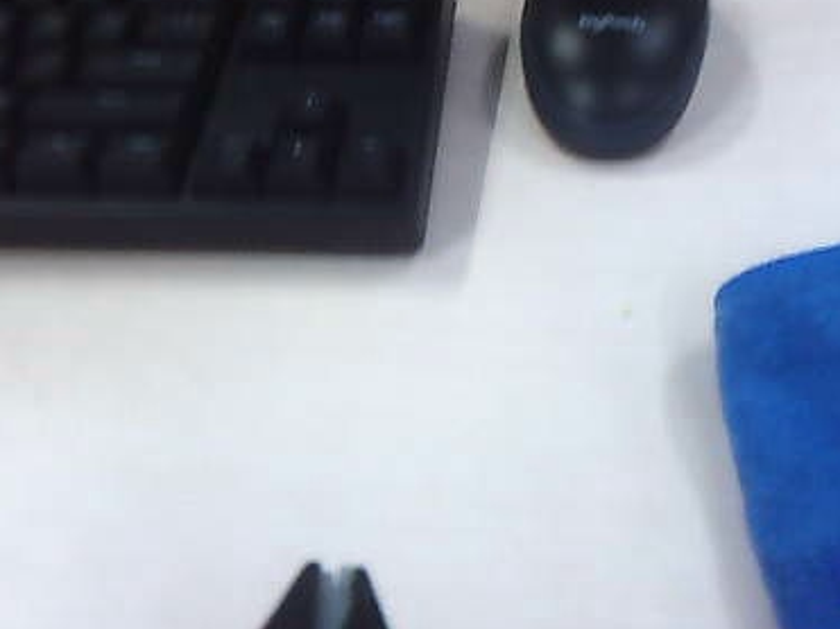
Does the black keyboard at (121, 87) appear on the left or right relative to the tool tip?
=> Confirmed: left.
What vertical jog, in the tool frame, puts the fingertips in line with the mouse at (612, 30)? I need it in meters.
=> Move the gripper 0.040 meters down.
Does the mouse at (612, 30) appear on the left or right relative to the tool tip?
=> Confirmed: right.
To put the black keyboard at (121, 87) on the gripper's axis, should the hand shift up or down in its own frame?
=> Go down.
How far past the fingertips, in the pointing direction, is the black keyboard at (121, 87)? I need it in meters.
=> Approximately 0.223 meters.
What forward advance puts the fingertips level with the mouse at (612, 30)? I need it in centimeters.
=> Around 24.0 centimeters forward.
